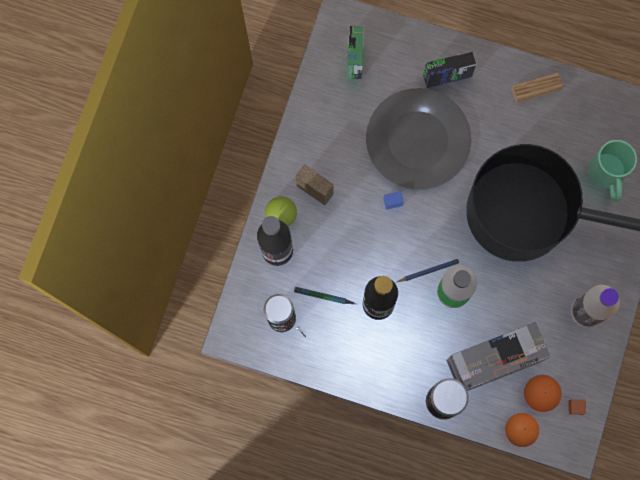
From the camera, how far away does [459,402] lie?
2.00 meters

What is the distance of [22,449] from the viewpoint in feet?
8.92

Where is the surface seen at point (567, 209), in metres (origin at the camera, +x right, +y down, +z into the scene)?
(0.468, -0.058, 2.186)

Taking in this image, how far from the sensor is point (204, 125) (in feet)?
8.36

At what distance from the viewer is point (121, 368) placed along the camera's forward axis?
108.38 inches

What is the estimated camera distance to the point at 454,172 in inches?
86.47

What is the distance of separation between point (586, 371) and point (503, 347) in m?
0.20

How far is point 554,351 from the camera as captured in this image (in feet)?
7.02

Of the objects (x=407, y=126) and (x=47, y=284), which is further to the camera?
(x=407, y=126)

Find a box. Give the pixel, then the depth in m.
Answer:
(355, 52), 2.185 m

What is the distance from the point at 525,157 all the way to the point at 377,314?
16.27 inches

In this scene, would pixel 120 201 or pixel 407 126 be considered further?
pixel 407 126

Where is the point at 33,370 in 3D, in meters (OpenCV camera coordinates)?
(-0.683, 0.311, 2.754)

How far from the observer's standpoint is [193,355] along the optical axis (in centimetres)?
275.7

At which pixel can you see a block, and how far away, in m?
(537, 87), 2.219 m

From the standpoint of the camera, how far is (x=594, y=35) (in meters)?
2.90

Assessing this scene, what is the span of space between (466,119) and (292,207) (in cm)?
37.9

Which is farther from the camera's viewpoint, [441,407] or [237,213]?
[237,213]

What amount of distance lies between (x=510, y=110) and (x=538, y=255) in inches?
11.81
